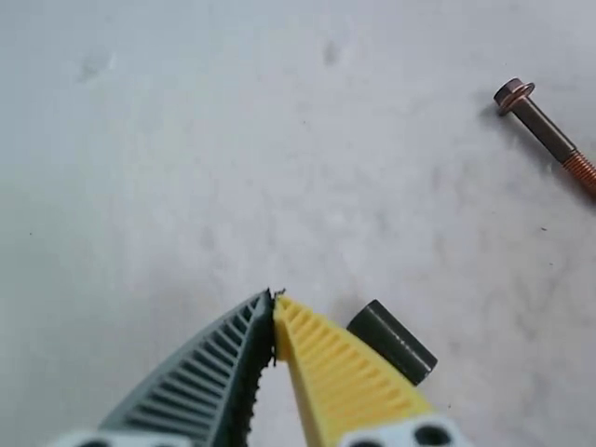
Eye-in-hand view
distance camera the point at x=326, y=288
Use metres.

approximately 0.186 m

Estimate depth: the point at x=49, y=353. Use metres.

approximately 0.180 m

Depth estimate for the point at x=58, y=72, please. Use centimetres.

approximately 24.5 cm

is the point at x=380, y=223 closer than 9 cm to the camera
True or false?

false

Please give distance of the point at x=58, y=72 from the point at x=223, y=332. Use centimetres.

approximately 21.9 cm

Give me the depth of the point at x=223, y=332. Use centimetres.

approximately 10.4 cm

